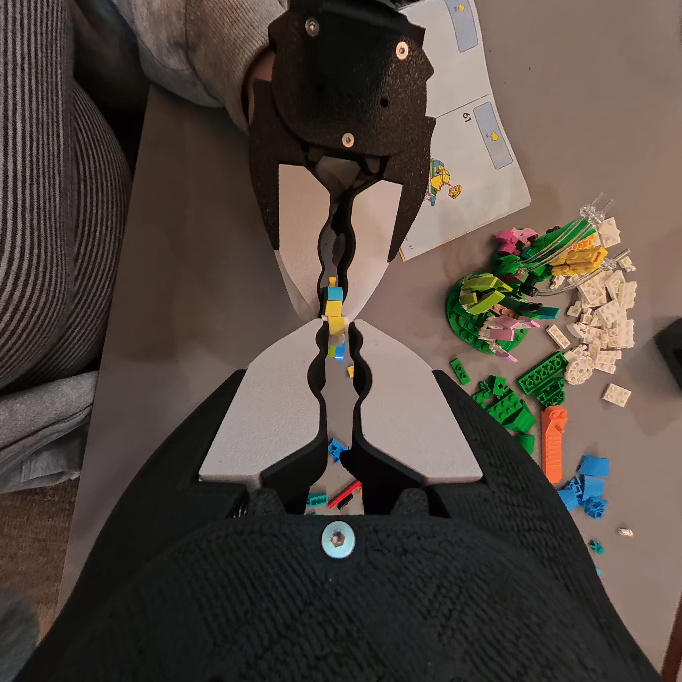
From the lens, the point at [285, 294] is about 24.0 cm away.
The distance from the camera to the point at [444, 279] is 25.1 cm.
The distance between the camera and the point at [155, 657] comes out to 3.8 cm.
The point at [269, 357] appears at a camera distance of 10.1 cm.
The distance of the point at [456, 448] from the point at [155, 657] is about 6.4 cm.
